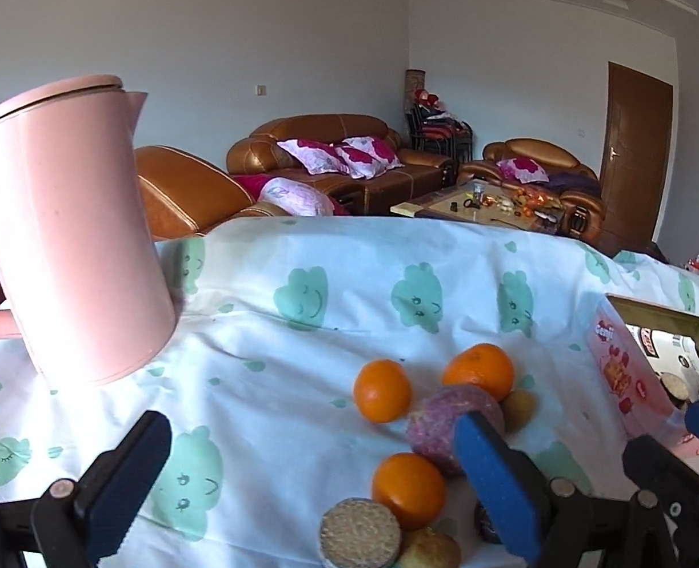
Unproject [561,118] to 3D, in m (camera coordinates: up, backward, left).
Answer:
(1.997, -3.265, -2.559)

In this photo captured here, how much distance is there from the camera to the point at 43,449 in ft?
0.456

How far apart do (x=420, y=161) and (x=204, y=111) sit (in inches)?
83.60

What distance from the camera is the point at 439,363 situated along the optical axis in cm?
24.4

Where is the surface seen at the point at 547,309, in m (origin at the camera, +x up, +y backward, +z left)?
(-0.020, -0.287, -0.185)

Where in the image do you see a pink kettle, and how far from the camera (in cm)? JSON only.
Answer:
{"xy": [64, 233], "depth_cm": 16.4}

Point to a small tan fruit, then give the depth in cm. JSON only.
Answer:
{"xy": [431, 556], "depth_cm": 10.6}

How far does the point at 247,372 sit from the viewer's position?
8.71 inches

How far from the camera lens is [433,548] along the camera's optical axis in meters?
0.109

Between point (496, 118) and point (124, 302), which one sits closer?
point (124, 302)

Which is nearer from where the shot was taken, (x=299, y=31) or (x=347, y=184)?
(x=347, y=184)

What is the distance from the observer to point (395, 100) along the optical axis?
3.972m

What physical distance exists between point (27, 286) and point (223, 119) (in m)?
2.560

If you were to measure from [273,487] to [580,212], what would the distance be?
3.486 meters

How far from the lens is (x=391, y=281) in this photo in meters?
0.294

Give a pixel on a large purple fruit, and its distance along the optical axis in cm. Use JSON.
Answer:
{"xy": [447, 422], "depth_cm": 15.0}

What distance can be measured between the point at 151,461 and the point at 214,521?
8.1 centimetres

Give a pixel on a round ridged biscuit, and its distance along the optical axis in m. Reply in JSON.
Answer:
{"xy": [360, 539], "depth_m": 0.109}

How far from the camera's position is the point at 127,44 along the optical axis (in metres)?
1.472

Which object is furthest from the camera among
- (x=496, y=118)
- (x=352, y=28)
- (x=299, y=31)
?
(x=496, y=118)

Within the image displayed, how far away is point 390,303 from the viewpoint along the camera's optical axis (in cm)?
28.9
